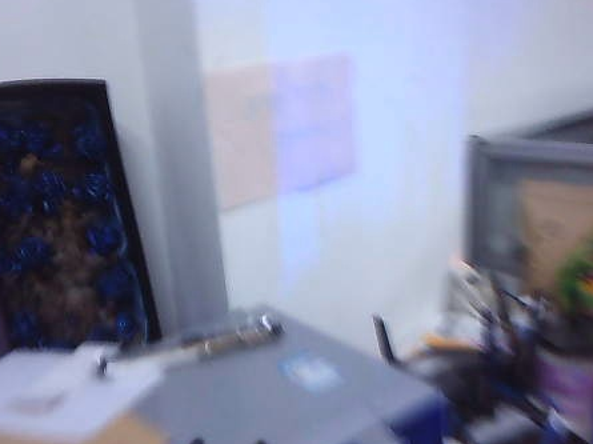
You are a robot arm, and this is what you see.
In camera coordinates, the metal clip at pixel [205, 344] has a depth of 72.6 cm.
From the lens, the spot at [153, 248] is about 107.6 cm away.
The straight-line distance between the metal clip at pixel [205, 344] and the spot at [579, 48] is 135.0 cm.
